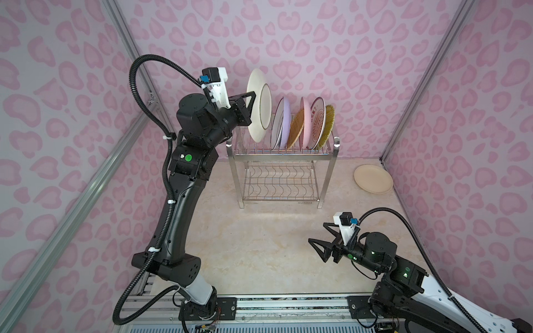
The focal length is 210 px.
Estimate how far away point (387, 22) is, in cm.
76.0
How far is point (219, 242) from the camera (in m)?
0.921
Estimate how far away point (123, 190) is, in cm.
78.4
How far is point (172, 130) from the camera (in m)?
1.081
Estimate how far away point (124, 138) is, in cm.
75.2
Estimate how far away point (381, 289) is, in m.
0.671
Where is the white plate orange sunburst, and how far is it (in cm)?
(317, 111), 82.3 cm
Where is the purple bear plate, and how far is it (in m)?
(286, 115), 0.698 m
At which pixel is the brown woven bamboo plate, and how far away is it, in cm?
(295, 126), 86.3 cm
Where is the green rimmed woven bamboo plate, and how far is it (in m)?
(330, 125), 0.724 m
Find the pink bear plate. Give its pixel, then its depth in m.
(303, 143), 0.744 m
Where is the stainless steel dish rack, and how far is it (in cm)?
(260, 174), 110.3 cm
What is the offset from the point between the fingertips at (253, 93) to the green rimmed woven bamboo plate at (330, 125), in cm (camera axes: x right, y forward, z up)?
25.3, 15.8, -4.8
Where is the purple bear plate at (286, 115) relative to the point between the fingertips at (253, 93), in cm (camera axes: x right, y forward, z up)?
10.0, 13.2, -2.1
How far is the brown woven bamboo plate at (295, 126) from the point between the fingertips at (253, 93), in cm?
33.1
